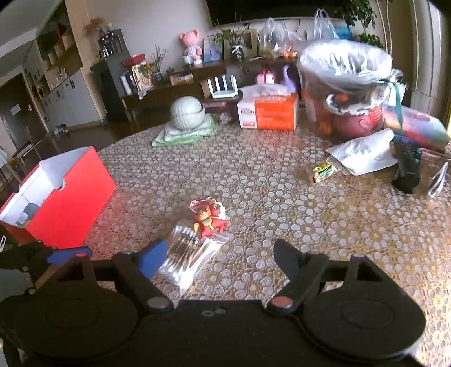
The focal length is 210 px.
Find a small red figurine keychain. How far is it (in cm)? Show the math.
Pixel: (210, 212)
Edge pixels: (196, 220), (225, 215)
Size in pixels = sqrt((225 - 196)^2 + (220 - 215)^2) = 29 px
Actual size ≈ 3.8 cm
Distance = focal length * actual size / size in pixels = 210 * 3.8 / 29 = 27.5 cm
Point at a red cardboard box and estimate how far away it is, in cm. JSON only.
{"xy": [71, 186], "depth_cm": 29.2}
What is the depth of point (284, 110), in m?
0.404
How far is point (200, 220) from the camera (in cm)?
26.1
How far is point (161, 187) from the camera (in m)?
0.378
